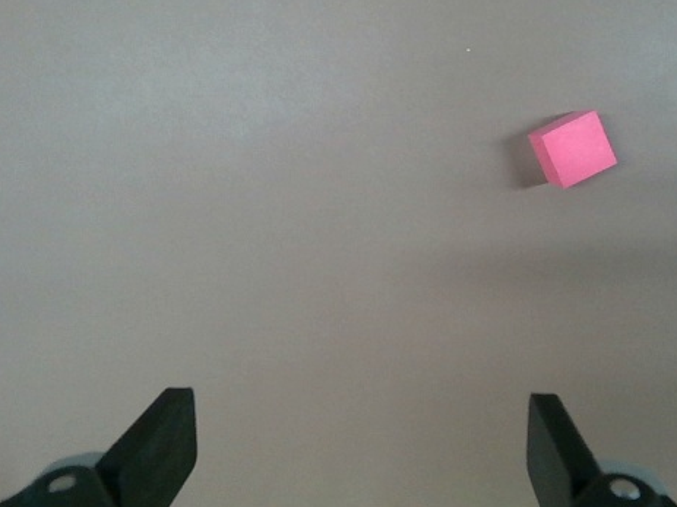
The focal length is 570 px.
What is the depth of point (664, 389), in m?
0.671
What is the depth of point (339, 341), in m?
0.665
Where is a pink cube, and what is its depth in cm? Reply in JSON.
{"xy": [573, 149], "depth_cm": 56.7}
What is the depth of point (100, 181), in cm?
63.8
